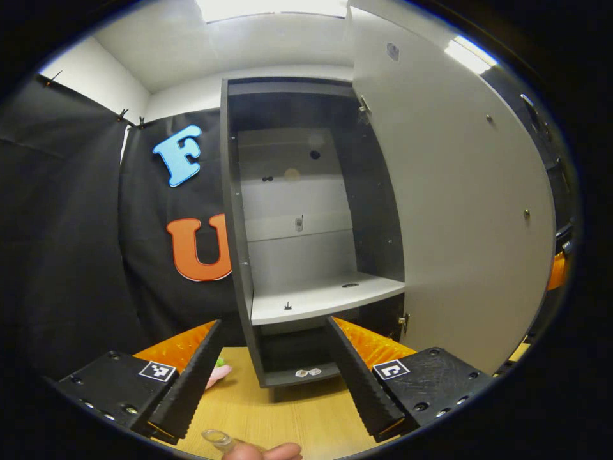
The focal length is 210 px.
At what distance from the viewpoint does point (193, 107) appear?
2.614ft

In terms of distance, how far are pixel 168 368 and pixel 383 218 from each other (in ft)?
1.685

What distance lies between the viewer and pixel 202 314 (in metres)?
0.644

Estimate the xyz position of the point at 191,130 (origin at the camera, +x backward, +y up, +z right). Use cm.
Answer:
(-75.9, 55.2, -52.9)

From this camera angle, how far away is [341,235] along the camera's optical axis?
64.7 centimetres

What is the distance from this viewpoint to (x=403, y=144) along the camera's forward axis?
0.350m

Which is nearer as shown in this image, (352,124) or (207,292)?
(352,124)

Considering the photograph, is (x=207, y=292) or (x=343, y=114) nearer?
(x=343, y=114)

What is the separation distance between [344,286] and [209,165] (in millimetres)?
740

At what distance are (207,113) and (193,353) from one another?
1122mm

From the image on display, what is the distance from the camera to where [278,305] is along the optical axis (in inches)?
15.34

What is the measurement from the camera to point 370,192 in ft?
1.731

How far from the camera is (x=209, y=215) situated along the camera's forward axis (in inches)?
28.19

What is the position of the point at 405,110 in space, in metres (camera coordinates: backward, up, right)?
(-0.307, 0.265, 0.207)

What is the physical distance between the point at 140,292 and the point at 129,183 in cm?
55.9

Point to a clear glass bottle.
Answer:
[217, 437]

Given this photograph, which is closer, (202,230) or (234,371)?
(234,371)

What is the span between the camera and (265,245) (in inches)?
23.15

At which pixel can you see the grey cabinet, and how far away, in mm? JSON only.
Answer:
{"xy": [312, 211], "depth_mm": 631}
